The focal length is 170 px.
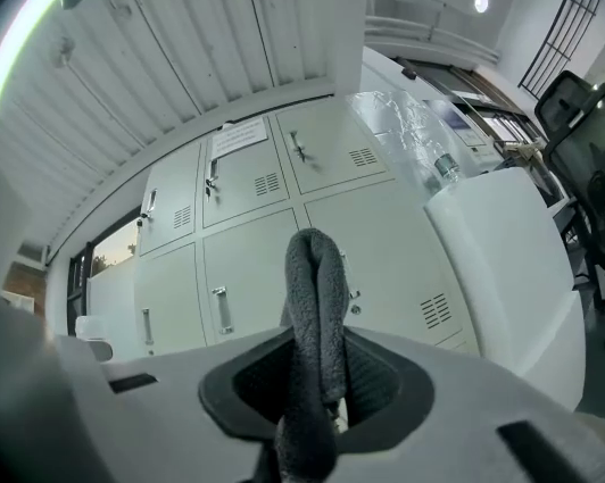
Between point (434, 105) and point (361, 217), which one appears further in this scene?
point (434, 105)

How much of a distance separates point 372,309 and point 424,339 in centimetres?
14.0

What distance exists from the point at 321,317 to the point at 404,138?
73.3cm

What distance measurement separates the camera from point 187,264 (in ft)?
1.421

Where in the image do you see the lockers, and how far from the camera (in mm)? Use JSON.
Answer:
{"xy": [248, 285], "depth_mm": 388}

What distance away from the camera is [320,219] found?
41.4 centimetres

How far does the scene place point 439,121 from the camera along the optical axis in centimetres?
55.6

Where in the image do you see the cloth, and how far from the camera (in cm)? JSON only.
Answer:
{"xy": [316, 318], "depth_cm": 9.5}

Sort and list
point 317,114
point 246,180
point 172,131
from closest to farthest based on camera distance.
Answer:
point 246,180 → point 317,114 → point 172,131

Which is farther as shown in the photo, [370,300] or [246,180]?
[246,180]

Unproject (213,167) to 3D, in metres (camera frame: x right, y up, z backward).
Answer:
(-0.311, 0.254, -0.538)

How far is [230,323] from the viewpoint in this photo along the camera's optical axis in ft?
1.198

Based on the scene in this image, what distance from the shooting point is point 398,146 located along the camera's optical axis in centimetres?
52.7

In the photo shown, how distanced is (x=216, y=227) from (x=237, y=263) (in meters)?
0.127

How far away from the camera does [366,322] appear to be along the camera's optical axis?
324mm

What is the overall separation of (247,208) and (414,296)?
46.9 cm

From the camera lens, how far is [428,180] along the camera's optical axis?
1.498 feet

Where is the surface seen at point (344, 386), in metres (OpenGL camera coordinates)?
(0.021, -0.078, -0.074)

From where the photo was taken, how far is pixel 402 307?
32.0 centimetres
